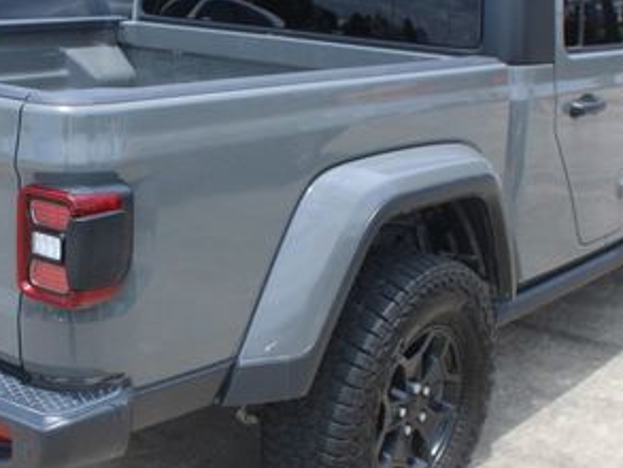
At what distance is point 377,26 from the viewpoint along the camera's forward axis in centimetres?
396

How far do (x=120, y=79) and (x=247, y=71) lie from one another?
24.1 inches

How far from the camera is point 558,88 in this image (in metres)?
3.92

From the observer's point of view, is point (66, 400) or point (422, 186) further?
point (422, 186)

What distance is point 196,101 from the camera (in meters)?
2.57

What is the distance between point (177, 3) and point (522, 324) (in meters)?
2.21

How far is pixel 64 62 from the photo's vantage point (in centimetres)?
451

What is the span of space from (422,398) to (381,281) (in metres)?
0.46

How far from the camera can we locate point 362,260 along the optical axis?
9.83 ft

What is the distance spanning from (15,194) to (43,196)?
0.32ft

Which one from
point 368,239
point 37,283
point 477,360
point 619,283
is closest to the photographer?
point 37,283

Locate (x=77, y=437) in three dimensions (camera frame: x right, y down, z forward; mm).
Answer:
(-501, 435, 2424)

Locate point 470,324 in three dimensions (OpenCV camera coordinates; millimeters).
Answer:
(474, 271, 3489)

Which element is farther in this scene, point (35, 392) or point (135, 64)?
point (135, 64)

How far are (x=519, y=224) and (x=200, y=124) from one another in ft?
5.19

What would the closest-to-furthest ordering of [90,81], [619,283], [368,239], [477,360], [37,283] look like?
[37,283], [368,239], [477,360], [90,81], [619,283]

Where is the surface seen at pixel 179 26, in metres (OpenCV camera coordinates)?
(-0.52, -0.81, 4.48)

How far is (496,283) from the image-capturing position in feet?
12.2

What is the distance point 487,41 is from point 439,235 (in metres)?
0.64

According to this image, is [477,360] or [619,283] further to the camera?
[619,283]

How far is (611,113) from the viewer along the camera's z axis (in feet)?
14.2

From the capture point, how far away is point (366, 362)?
306 cm

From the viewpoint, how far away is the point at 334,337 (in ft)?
10.2
